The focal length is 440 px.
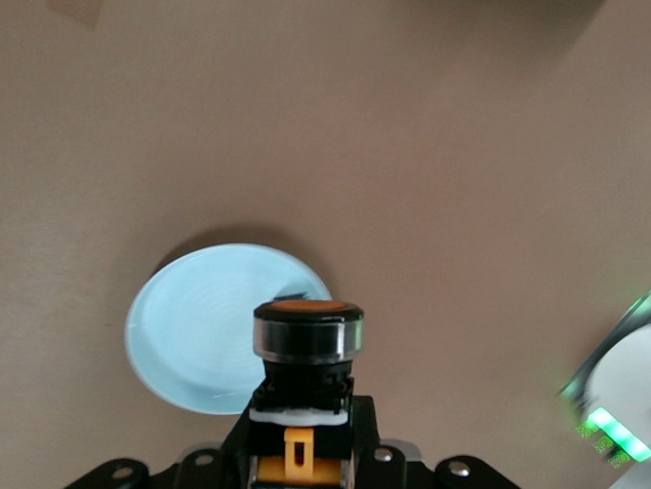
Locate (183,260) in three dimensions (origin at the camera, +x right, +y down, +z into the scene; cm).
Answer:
(-11.9, 1.4, 37.3)

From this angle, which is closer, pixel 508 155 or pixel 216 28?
pixel 216 28

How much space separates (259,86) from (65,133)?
0.481ft

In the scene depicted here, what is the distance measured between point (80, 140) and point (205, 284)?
15.0cm

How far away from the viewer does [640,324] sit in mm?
540

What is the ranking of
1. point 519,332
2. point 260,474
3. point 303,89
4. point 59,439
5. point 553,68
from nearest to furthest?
point 260,474 < point 303,89 < point 553,68 < point 59,439 < point 519,332

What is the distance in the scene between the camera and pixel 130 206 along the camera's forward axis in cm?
35.8

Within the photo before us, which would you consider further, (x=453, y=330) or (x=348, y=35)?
(x=453, y=330)

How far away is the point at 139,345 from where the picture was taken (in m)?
0.396

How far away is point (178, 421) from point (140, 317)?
136 mm

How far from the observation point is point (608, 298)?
511mm

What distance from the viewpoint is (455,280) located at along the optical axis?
453mm

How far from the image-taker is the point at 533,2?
1.172ft

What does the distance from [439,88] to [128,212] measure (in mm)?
276

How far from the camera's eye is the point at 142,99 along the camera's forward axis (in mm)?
330

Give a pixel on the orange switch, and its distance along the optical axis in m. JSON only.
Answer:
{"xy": [307, 346], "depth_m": 0.129}

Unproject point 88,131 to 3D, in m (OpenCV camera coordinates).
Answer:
(-0.176, -0.084, 0.331)

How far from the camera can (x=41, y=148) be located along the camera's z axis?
32.9cm
